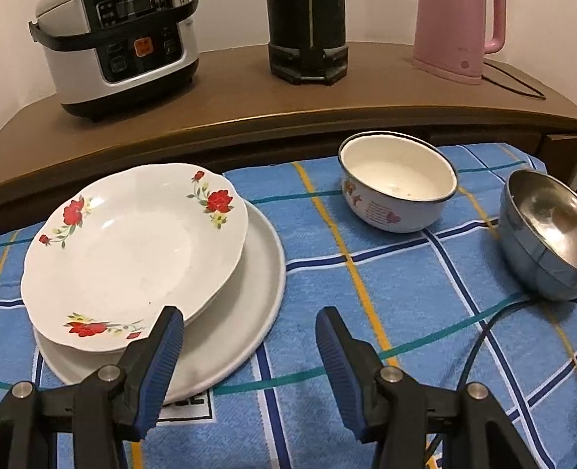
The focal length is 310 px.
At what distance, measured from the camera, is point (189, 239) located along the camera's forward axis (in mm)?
226

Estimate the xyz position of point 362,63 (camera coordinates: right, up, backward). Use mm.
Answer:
(135, 290, -462)

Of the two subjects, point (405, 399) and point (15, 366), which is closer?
point (405, 399)

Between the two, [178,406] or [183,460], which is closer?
[183,460]

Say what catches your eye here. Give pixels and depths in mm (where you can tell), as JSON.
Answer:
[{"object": "black cable", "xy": [536, 300]}, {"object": "white floral plate", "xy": [134, 245], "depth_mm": 225}, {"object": "rice cooker", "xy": [119, 38], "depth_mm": 247}, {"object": "larger plain grey-white plate", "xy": [245, 330], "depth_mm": 183}, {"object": "blue checked cloth", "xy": [345, 466], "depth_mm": 127}, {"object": "white enamel bowl", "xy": [398, 194]}]

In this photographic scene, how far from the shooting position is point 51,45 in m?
0.220

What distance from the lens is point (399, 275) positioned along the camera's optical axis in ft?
0.709

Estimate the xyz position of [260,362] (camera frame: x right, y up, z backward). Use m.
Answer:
(-0.015, -0.075, -0.171)

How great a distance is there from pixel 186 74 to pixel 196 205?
0.733 ft

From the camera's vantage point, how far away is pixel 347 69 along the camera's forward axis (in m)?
0.394

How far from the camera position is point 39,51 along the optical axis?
1.350ft

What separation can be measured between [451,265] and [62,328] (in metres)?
0.279

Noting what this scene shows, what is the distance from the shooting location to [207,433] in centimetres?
13.9

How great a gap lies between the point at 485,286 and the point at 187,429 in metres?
0.230

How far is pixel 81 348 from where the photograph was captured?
13.2cm

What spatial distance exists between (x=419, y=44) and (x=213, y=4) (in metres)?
0.410

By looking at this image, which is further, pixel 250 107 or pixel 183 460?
pixel 250 107

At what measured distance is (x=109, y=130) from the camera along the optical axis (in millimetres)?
300
